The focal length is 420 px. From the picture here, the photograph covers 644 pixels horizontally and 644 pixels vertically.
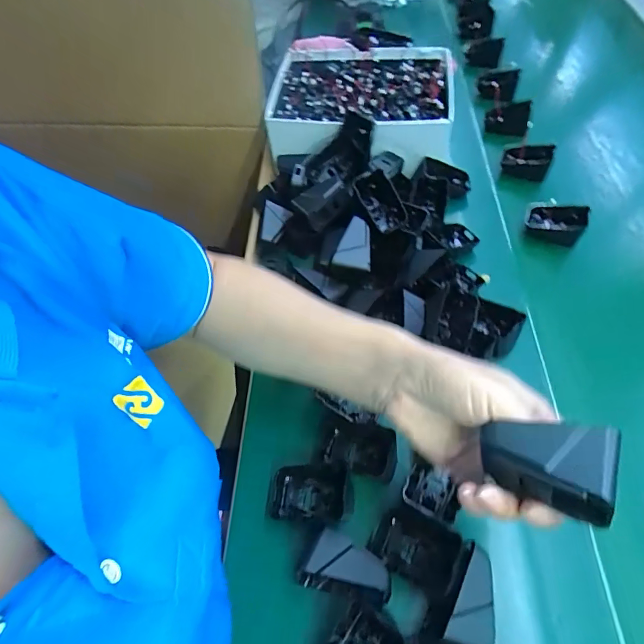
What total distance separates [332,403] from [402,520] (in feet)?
0.364

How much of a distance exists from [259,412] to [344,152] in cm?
33.4

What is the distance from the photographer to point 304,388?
41.4 cm

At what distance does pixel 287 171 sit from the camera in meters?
0.613

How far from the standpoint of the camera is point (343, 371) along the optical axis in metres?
0.301

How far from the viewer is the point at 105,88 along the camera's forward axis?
1.005 m

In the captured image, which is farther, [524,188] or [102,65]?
[102,65]

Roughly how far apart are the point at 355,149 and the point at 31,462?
1.550 feet

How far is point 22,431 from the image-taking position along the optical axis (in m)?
0.149

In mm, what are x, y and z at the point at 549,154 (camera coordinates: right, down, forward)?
(322, -236, 577)

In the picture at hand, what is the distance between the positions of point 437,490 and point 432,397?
15.5 centimetres

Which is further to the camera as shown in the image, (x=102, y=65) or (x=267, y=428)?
(x=102, y=65)

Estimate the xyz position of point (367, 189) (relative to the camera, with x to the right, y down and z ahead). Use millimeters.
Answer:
(53, -153, 482)

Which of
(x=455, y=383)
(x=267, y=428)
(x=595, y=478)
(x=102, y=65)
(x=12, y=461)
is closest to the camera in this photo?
(x=12, y=461)

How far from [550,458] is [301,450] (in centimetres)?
23.5

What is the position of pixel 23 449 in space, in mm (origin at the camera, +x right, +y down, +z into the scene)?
(-102, 44, 150)

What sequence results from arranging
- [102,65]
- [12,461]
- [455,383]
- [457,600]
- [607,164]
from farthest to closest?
[102,65]
[607,164]
[457,600]
[455,383]
[12,461]

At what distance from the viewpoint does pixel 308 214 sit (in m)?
0.491

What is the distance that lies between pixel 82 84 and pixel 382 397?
116.0 cm

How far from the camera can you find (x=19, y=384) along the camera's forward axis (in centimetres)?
14.4

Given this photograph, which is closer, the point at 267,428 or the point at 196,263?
the point at 196,263

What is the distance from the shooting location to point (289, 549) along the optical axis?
346 millimetres

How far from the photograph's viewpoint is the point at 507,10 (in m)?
1.242
